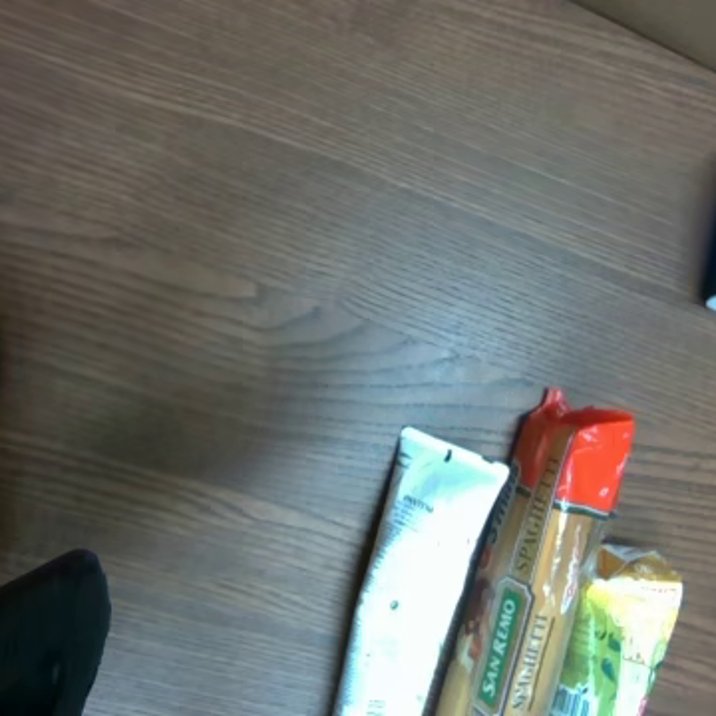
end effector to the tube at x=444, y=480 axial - 9 in
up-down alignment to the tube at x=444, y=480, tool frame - down: 6 in
